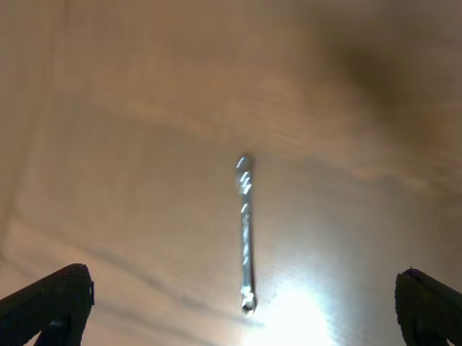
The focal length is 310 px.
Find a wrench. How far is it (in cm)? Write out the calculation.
Location: (245, 164)
Edge pixels: (244, 156), (248, 313)
Size in the image = √((248 − 244)² + (313 − 156)²) = 157 px
Actual size ≈ 17.2 cm
Distance = focal length × actual size ÷ size in the image = 310 × 17.2 ÷ 157 = 34.0 cm
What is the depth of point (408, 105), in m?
0.304
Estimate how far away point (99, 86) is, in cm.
39.7
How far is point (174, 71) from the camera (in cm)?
37.0
